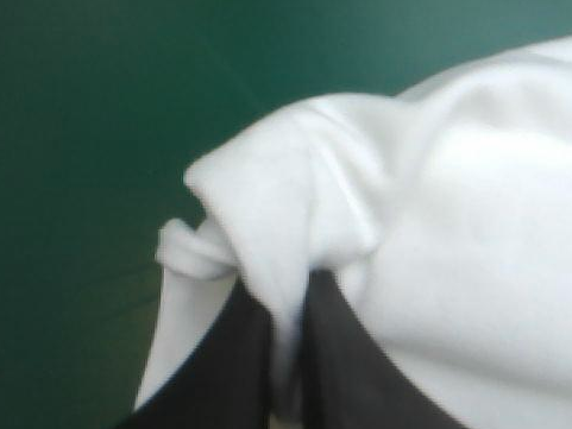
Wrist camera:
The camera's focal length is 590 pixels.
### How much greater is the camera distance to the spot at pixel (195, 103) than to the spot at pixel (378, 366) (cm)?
7.6

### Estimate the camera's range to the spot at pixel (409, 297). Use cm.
13.5

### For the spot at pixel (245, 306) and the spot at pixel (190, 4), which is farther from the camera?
spot at pixel (190, 4)

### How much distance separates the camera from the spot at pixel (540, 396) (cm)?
13.9

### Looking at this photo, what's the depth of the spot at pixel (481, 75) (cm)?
13.1

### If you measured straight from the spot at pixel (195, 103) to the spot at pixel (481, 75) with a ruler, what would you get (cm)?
7.5

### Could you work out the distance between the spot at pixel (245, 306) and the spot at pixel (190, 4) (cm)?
9.5

